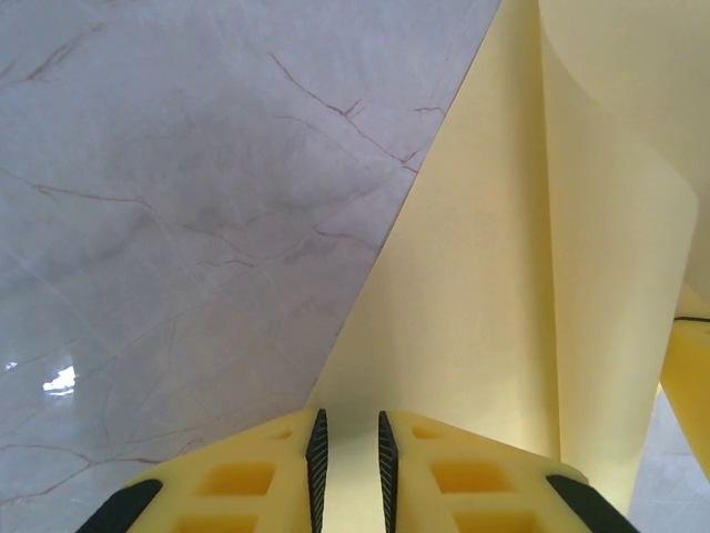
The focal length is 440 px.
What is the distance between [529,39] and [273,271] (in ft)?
0.226

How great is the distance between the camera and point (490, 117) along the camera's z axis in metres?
0.088

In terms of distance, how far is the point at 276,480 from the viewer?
62mm

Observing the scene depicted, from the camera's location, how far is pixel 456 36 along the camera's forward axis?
0.082 m

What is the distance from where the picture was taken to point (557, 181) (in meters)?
0.097

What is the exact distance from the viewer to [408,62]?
81 millimetres

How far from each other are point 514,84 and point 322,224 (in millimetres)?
49

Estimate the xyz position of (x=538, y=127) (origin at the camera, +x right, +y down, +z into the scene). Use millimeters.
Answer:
(40, -30, 92)

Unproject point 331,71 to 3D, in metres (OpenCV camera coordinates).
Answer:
(-0.003, -0.035, 0.077)

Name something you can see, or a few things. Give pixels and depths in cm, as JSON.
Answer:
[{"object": "sheet", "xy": [488, 289], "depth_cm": 9.8}]

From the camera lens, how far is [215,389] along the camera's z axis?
85mm

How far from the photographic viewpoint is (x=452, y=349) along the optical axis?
99mm

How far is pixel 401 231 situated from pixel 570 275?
0.046 meters

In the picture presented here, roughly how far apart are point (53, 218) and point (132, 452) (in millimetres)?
46

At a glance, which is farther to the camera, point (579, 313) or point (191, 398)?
point (579, 313)

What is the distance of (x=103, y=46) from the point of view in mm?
66

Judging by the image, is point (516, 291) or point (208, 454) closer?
point (208, 454)
